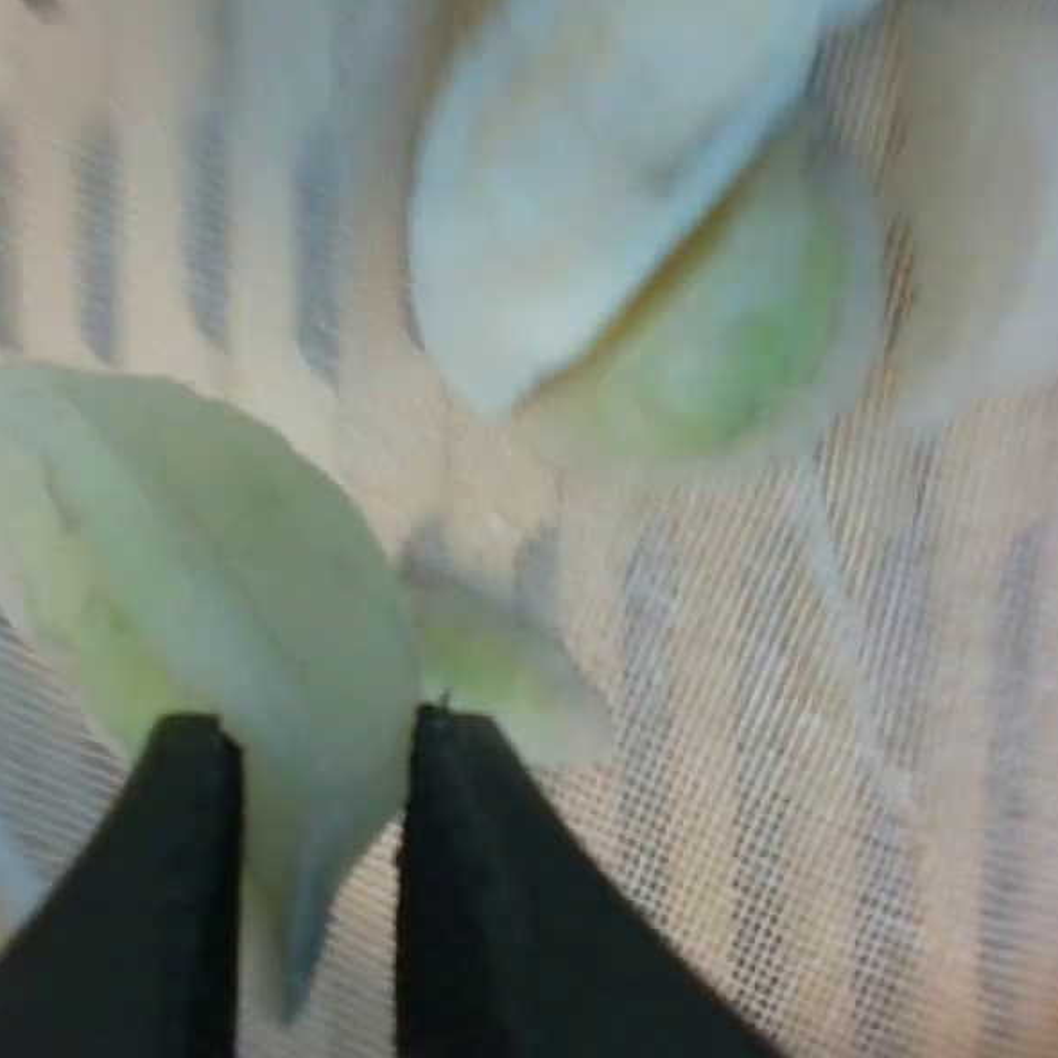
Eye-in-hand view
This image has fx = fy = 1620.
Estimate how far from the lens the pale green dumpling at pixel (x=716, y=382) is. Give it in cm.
It's roughly 18.3cm from the lens.
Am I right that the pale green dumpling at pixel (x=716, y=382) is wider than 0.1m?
No.
